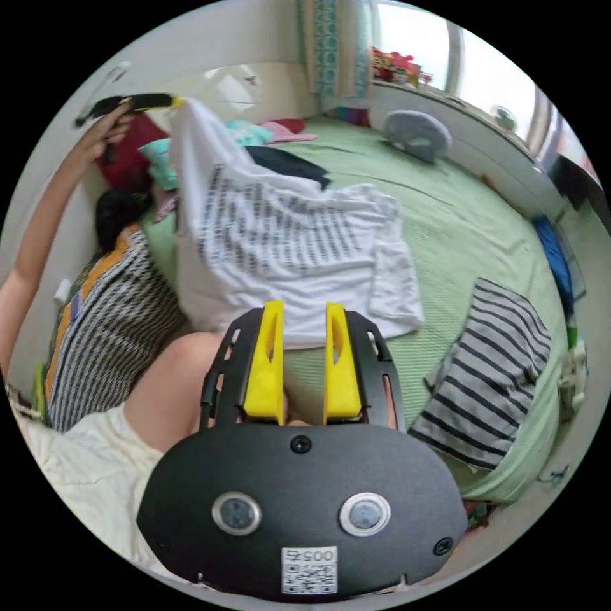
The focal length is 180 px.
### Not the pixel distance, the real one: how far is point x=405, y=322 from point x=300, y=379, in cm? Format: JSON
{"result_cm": 21.9}

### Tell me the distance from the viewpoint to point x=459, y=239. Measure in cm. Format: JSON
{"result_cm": 40.1}

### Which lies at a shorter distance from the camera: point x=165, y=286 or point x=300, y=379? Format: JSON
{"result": "point x=300, y=379"}

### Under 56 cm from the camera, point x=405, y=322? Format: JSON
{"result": true}

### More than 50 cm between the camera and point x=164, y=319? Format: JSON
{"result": true}

